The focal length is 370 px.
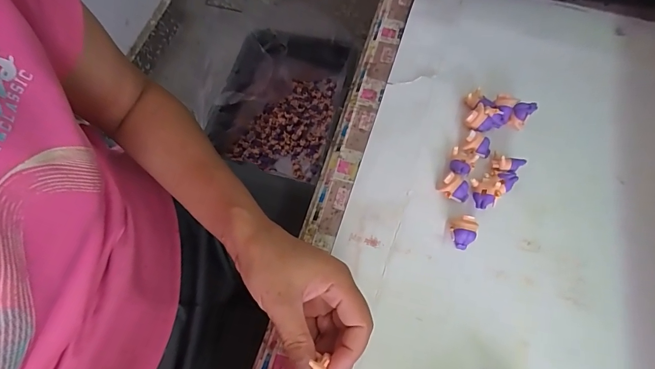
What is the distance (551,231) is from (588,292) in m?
0.060

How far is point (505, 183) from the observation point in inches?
14.34

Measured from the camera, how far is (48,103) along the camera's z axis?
22.2 centimetres

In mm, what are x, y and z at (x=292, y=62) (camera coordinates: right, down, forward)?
(-118, -408, 1253)

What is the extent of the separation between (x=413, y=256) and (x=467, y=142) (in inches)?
5.22

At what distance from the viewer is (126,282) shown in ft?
1.109

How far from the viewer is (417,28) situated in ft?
1.504

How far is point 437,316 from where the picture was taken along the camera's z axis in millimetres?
322

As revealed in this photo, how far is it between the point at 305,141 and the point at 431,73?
731mm

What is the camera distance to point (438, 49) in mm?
446

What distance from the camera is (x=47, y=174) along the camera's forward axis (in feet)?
0.739

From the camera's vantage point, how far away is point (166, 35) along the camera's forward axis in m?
1.336

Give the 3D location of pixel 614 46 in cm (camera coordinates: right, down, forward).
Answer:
(34.3, -16.5, 44.6)

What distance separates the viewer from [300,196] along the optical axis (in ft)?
1.506

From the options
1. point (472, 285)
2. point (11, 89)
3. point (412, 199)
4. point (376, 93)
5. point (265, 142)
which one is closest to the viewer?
point (11, 89)

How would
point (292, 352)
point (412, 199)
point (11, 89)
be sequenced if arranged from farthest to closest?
point (412, 199), point (292, 352), point (11, 89)

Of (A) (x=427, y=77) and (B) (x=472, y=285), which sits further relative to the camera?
(A) (x=427, y=77)

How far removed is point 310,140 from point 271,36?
0.317 metres

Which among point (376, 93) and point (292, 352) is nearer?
point (292, 352)

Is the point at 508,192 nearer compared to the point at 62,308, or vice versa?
the point at 62,308

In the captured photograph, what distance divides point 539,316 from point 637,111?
0.272 m

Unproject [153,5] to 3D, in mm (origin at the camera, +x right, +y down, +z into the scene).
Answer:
(-599, -614, 1284)

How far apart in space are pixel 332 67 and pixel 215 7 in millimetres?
642
